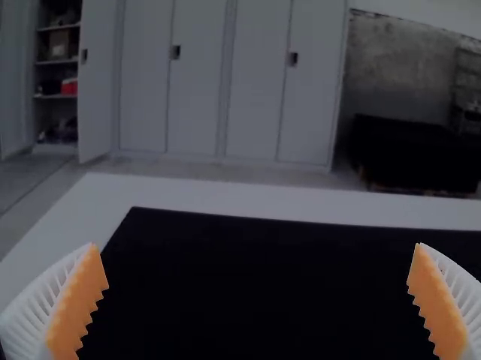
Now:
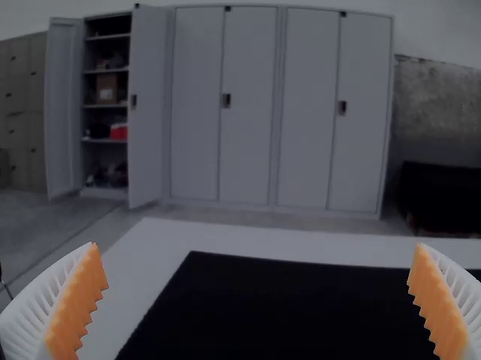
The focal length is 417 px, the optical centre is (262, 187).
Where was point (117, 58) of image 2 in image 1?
[70, 14]
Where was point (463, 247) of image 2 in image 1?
[419, 204]
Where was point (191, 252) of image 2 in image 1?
[132, 208]
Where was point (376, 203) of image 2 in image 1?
[326, 155]
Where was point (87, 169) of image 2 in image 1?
[39, 126]
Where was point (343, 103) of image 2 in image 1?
[294, 54]
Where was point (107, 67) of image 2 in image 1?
[60, 23]
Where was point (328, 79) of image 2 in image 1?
[280, 31]
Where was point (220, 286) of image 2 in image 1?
[162, 245]
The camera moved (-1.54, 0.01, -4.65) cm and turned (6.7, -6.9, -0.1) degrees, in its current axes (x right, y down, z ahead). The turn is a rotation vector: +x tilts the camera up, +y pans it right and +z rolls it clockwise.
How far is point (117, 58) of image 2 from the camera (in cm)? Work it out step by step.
In image 1: (70, 14)
Lens distortion: too large to triangulate
Estimated depth ≈ 365.3 cm
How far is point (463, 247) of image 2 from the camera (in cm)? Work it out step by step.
In image 1: (419, 204)
Lens distortion: too large to triangulate
Estimated depth ≈ 109.2 cm
